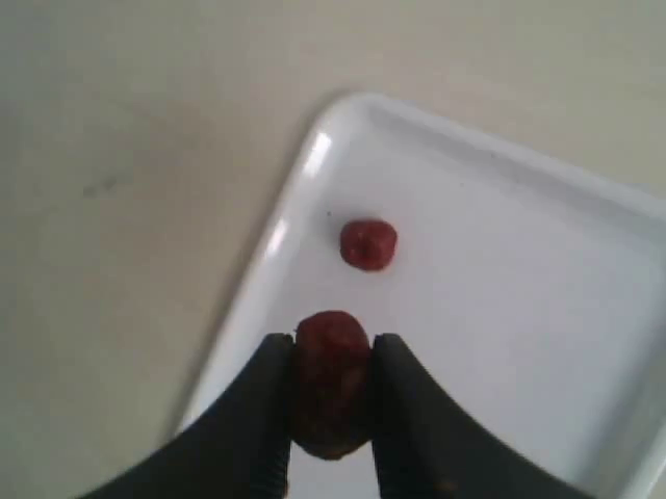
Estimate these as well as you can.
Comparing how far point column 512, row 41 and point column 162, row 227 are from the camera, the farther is point column 162, row 227.
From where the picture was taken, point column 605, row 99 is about 20.1 centimetres away.
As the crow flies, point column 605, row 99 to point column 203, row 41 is 25.8 centimetres.
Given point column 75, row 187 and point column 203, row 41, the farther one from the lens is point column 75, row 187.
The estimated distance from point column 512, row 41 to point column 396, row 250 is 10.5 centimetres.
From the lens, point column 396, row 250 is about 24.1 centimetres away.
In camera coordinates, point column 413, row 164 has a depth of 24.3 centimetres.
